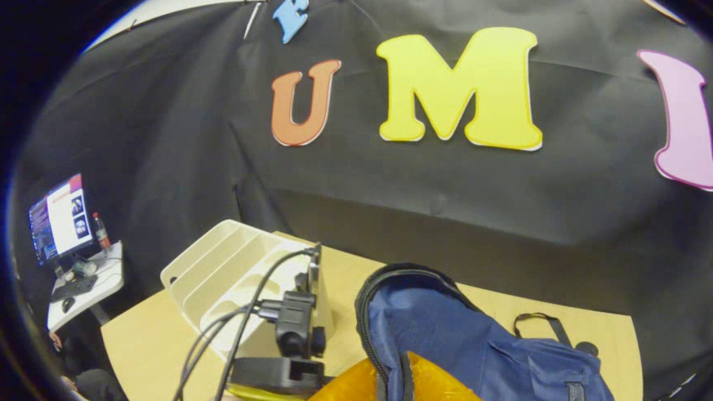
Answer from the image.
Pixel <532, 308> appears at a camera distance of 42.5 centimetres.
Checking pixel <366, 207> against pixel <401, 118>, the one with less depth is pixel <401, 118>.
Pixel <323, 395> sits 7.9 centimetres from the camera.
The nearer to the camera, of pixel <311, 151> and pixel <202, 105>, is pixel <311, 151>.
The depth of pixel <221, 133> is 106.9 centimetres.
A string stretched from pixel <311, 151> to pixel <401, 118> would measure 33.1 centimetres.
